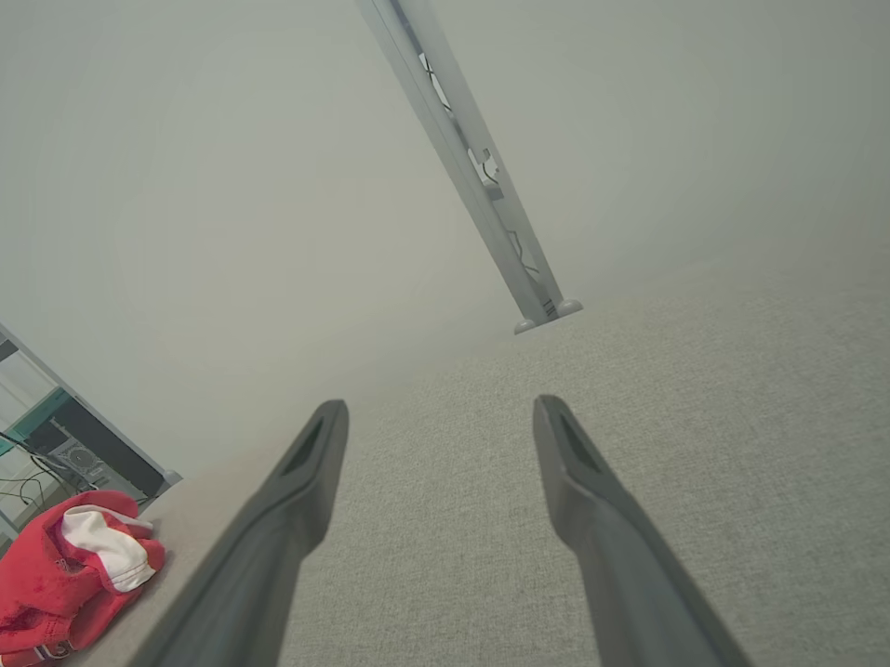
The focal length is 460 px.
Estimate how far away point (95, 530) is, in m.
0.42
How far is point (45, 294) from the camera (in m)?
0.85
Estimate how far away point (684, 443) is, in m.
0.24
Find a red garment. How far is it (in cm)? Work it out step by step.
Position in the image: (77, 565)
Opposite edges: (9, 547), (100, 634)
Span in the image = √((100 - 9)² + (634 - 547)²) = 126 px
Physical span ≈ 11.3 cm
Depth = focal length × physical span / span in the image = 460 × 11.3 / 126 = 41.3 cm
